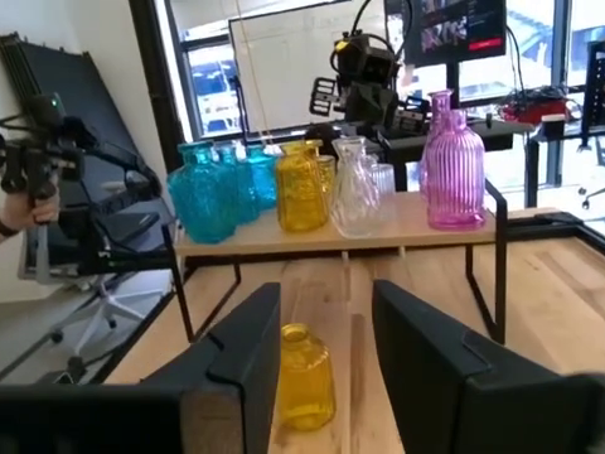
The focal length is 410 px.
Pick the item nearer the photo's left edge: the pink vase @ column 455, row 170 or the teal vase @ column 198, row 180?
the teal vase
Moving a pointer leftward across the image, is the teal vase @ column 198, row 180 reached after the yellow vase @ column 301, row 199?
yes
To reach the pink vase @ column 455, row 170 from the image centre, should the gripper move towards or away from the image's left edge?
away from
